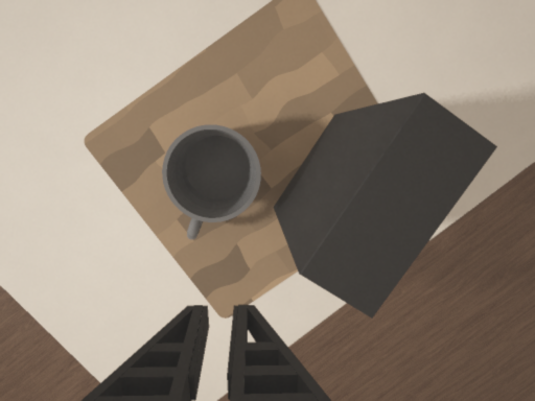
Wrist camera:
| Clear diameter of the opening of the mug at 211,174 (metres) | 0.08 metres |
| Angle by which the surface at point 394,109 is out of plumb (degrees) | 0 deg |
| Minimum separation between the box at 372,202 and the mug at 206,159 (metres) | 0.03 metres |
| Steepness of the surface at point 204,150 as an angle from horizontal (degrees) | 0 deg |
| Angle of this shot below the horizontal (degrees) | 79 deg |
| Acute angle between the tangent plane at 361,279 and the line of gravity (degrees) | 90 deg |
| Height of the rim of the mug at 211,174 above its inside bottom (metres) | 0.07 metres |
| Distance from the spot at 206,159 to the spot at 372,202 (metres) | 0.23 metres |
